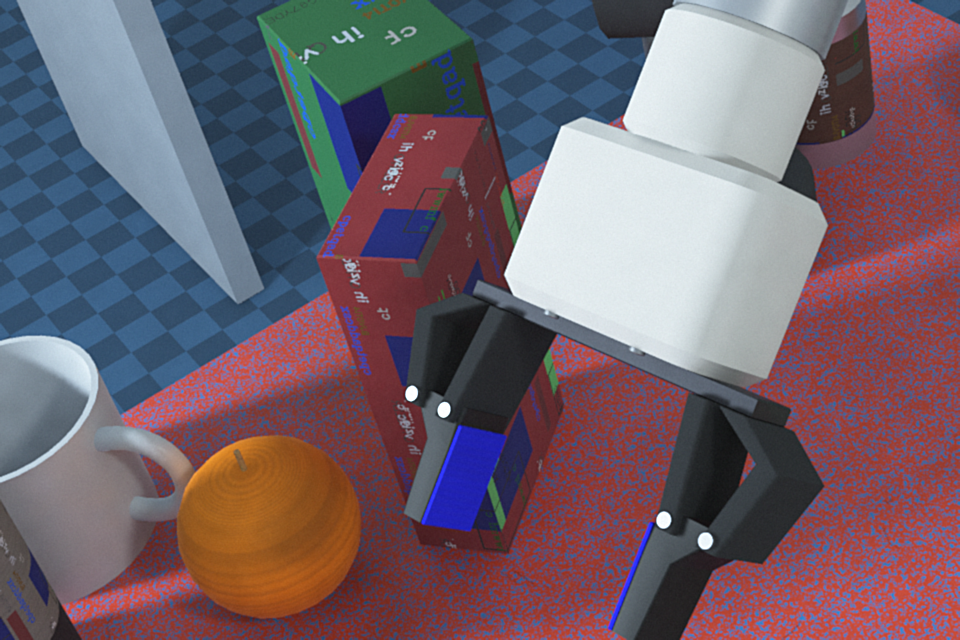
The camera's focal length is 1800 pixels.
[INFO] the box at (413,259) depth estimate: 63.0 cm.
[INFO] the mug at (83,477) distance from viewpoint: 73.9 cm.
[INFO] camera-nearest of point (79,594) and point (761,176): Point (761,176).
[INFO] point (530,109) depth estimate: 246.8 cm.
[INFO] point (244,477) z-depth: 70.1 cm.
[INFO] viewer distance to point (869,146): 87.7 cm.
